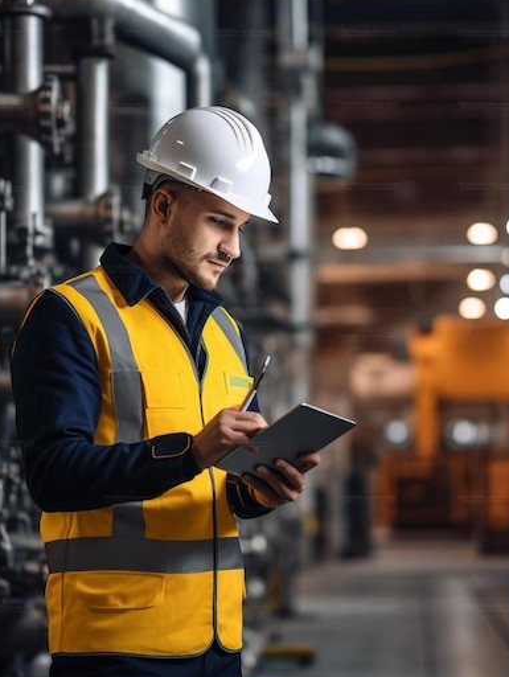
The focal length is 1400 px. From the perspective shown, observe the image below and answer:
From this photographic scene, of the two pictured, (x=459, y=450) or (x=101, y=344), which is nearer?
(x=101, y=344)

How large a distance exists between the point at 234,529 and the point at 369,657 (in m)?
5.32

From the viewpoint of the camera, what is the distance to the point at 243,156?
89.7 inches

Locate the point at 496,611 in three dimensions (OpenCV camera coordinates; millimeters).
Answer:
(1642, 1852, 9502)

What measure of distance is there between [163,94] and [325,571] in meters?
9.42

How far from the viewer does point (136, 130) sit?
4623mm

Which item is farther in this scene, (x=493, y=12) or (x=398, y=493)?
(x=398, y=493)

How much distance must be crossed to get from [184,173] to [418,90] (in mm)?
15047

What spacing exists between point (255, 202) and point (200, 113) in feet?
0.58

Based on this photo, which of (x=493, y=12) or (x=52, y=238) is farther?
(x=493, y=12)

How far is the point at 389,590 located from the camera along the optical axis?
11368 millimetres

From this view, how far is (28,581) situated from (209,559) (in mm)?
2132

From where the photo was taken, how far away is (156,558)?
204 cm

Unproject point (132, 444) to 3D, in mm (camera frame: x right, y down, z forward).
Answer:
(-171, 150, 1967)

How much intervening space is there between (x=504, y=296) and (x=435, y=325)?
468cm

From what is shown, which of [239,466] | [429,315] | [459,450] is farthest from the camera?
[459,450]

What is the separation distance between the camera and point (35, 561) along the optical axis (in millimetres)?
4131

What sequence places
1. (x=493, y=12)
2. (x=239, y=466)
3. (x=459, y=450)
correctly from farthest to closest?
1. (x=459, y=450)
2. (x=493, y=12)
3. (x=239, y=466)

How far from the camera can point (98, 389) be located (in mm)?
2036

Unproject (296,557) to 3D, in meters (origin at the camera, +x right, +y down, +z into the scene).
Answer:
(0.29, 1.52, 9.69)

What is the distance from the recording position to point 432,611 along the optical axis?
9669 millimetres

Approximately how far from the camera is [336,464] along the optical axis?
59.2ft

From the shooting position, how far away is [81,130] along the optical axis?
416 cm
